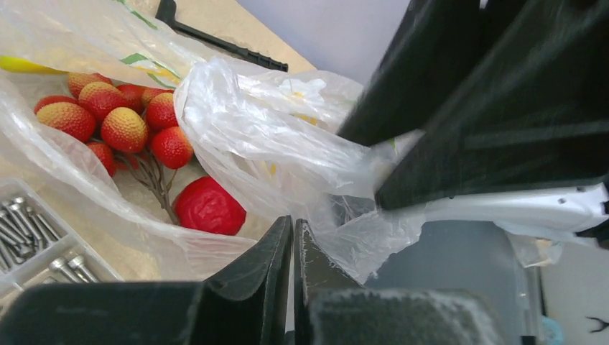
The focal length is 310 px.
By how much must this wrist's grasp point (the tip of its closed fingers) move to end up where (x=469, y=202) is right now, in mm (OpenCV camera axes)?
(174, 4, 170)

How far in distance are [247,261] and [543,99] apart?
4.08 inches

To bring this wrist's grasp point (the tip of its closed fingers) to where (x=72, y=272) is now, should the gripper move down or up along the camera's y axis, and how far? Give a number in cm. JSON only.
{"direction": "down", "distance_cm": 6.1}

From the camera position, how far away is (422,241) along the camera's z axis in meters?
0.55

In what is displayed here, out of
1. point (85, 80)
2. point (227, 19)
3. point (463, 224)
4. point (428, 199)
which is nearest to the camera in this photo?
point (428, 199)

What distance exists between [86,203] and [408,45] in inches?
12.57

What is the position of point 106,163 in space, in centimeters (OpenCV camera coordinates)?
(-19.3, -1.1, 29.1)

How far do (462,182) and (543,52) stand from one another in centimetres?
4.7

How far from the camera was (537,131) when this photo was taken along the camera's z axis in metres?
0.10

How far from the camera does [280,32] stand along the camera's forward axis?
56.2cm

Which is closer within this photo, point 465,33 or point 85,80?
point 465,33

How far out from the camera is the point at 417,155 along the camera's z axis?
10.4 cm

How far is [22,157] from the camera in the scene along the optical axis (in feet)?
0.93

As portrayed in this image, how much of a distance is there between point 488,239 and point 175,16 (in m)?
0.73

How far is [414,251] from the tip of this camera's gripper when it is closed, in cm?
43.3

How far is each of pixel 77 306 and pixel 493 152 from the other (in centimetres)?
11.8

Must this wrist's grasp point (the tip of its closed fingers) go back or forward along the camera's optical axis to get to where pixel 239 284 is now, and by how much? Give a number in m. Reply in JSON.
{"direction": "back", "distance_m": 0.075}

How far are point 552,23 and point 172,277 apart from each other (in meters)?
0.34

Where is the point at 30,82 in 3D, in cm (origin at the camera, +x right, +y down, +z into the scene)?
(-28.4, -9.4, 31.0)

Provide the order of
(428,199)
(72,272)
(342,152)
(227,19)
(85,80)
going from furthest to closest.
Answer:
(227,19)
(85,80)
(72,272)
(342,152)
(428,199)

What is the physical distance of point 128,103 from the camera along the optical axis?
316 millimetres

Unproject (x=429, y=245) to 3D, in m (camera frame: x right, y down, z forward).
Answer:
(0.214, 0.126, 0.550)

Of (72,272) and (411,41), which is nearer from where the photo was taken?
(411,41)

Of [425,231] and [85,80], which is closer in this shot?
[85,80]

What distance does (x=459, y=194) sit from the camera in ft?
0.38

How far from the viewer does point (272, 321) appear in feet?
0.24

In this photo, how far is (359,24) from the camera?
0.52 meters
